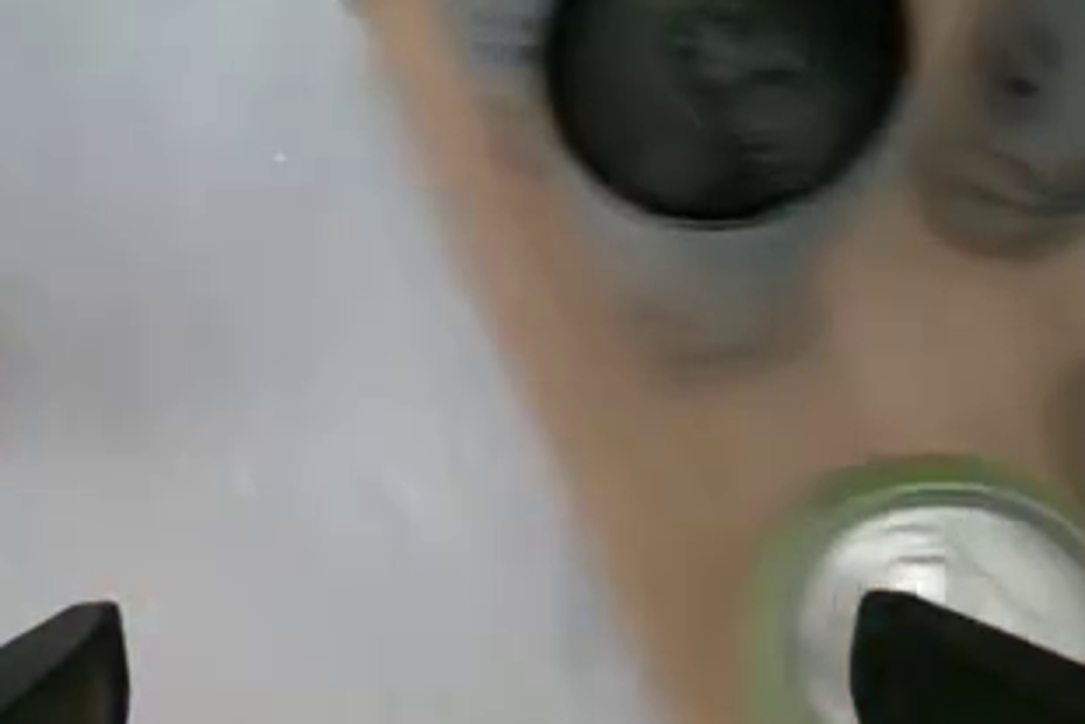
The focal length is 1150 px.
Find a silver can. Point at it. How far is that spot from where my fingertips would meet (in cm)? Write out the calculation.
Where the fingertips would meet: at (497, 675), depth: about 10.9 cm
Silver can: at (729, 36), depth: about 16.9 cm
Forward = object depth - fingertip depth = 16.9 - 10.9 = 6.0 cm
Right of the fingertips: about 4.0 cm
Down from the fingertips: about -8.4 cm
Straight-line distance = sqrt(forward^2 + right^2 + down^2) = sqrt(6.0^2 + 4.0^2 + (-8.4)^2) = 11.1 cm
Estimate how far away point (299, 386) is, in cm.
39.8
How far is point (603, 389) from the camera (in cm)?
32.6
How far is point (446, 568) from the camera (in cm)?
38.0
